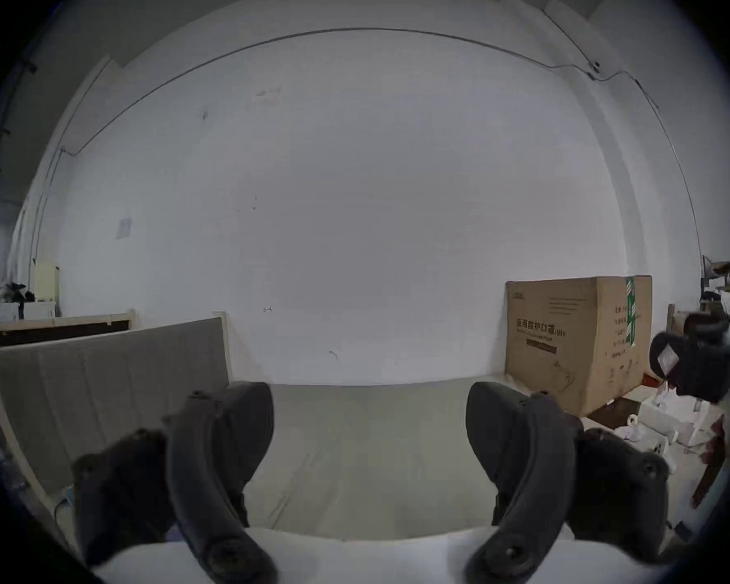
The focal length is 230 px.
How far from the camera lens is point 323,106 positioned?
1.095 metres

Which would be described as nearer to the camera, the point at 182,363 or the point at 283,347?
the point at 182,363

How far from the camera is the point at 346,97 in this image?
108.9 cm

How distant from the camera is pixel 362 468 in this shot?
0.504m

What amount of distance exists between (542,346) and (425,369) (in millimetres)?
578

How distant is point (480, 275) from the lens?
1105mm

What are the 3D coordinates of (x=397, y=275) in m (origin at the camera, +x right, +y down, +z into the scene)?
(0.158, -0.080, 1.113)

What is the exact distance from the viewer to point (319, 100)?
1094 mm

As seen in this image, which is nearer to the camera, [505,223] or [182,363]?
[182,363]

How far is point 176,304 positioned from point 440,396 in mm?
1549

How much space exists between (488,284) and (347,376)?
86.3cm

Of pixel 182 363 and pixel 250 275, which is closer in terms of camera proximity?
pixel 182 363

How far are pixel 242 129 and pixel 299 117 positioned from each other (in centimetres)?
39.2

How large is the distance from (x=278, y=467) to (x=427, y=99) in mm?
1871

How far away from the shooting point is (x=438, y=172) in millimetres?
1092

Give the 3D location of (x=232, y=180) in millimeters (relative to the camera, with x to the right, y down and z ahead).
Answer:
(-780, -643, 1114)

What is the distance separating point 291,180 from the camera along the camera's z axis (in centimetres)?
111.0

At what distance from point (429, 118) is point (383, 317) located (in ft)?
3.856

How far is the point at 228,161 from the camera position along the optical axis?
111.2cm

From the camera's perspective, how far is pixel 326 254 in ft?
3.661

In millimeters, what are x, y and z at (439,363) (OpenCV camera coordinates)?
(377, 368, 1113)
